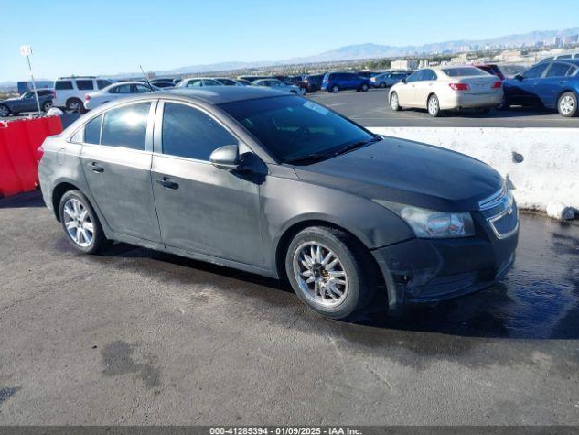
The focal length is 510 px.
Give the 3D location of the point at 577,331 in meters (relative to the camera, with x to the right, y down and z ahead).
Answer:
(1.98, 0.78, 3.48)

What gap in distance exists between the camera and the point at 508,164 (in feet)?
20.4

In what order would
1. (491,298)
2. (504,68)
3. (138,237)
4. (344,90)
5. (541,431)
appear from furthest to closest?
1. (344,90)
2. (504,68)
3. (138,237)
4. (491,298)
5. (541,431)

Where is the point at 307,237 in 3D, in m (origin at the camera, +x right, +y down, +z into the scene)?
(0.13, 0.15, 3.68)

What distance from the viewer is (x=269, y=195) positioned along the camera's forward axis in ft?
12.5

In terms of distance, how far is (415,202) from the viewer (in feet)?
11.1

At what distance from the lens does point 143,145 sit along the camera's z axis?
15.1ft

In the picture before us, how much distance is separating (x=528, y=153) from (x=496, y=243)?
3059mm

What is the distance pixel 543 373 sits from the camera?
306 cm

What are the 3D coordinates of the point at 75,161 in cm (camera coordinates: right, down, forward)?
(-217, -57, 514)

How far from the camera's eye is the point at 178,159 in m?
4.32

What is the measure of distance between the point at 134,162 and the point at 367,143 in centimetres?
211

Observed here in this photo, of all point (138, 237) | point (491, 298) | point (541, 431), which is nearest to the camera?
point (541, 431)

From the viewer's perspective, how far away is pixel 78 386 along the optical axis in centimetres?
319

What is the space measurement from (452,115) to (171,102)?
1309cm

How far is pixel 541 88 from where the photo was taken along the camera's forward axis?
48.0 feet

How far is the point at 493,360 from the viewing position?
322cm

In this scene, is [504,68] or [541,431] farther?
[504,68]

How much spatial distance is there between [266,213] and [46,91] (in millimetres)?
31361

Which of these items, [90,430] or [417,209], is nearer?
[90,430]

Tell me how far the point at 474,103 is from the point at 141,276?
1259cm

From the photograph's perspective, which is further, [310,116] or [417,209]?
[310,116]

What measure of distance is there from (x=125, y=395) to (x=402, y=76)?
1658 inches
